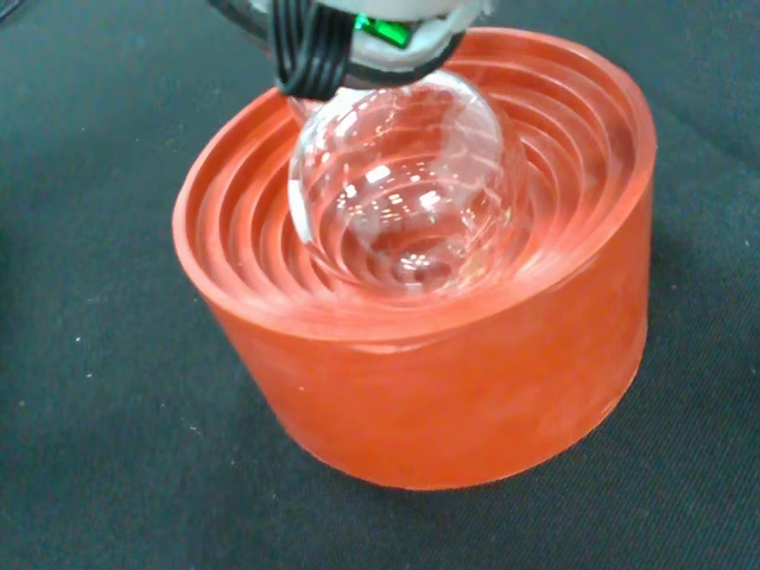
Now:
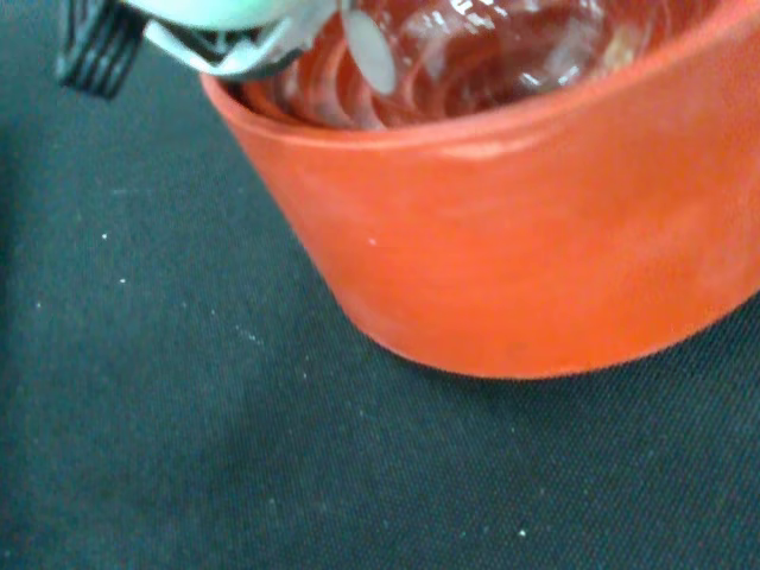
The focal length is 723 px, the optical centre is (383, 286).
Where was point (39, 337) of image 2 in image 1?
[13, 421]
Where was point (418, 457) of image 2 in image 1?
[315, 535]
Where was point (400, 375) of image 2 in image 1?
[309, 466]
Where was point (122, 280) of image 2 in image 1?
[89, 375]
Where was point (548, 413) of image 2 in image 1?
[420, 502]
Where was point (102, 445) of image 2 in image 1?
[58, 516]
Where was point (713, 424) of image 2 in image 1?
[542, 515]
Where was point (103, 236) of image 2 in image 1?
[77, 339]
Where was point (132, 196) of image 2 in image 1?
[104, 301]
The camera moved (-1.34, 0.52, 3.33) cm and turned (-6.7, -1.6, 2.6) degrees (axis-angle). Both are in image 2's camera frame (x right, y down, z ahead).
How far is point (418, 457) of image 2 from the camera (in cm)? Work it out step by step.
Same point in image 1: (315, 535)
Lens distortion: small
With the camera's turn undone = (315, 535) rotated by (6.7, 1.6, -2.6) degrees = (346, 446)
Parallax in x = 346 - 418 = -72 px
Pixels from centre = 346 - 383 = -37 px
Depth = (focal length · move right - pixels from centre · move ahead) / parallax = (723 · (-1.34) - (-37) · 3.33) / (-72) = (-968.82 - (-123.21)) / (-72) = -845.61 / (-72) = 11.7 cm
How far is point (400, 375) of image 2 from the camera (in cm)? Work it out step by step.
Same point in image 1: (309, 466)
Lens distortion: small
With the camera's turn undone = (309, 466) rotated by (6.7, 1.6, -2.6) degrees = (337, 381)
Parallax in x = 337 - 400 = -63 px
Pixels from centre = 337 - 383 = -46 px
Depth = (focal length · move right - pixels from centre · move ahead) / parallax = (723 · (-1.34) - (-46) · 3.33) / (-63) = (-968.82 - (-153.18)) / (-63) = -815.64 / (-63) = 12.9 cm
